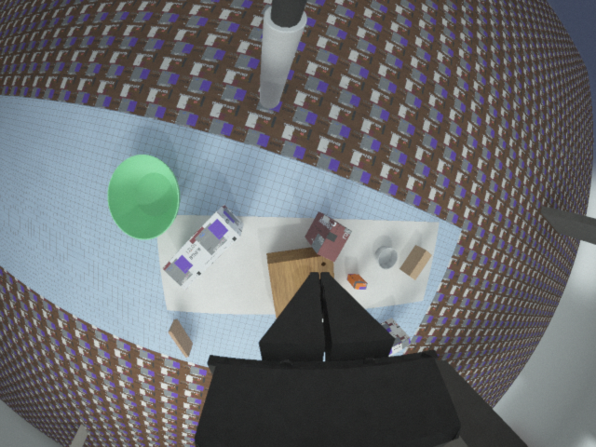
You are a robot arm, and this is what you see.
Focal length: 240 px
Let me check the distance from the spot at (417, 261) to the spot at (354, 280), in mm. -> 160 millimeters
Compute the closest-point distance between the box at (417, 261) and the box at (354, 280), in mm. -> 109 millimeters
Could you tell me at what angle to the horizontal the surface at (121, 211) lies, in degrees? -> 66°
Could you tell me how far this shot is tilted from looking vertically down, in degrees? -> 15°
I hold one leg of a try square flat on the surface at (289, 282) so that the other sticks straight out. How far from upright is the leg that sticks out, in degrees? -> 0°
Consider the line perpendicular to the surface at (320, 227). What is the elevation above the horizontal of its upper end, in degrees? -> 0°
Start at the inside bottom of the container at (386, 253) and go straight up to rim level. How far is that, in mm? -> 23 millimeters
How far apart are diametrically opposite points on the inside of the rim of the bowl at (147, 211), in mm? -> 148 millimeters
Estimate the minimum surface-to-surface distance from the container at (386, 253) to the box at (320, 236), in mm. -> 126 millimeters
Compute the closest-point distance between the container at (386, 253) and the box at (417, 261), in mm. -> 39 millimeters
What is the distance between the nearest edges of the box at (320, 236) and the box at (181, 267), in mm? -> 124 millimeters
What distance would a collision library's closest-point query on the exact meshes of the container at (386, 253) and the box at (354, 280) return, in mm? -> 45 millimeters
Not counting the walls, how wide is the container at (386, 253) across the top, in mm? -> 48 millimeters
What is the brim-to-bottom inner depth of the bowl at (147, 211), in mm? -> 60 millimeters
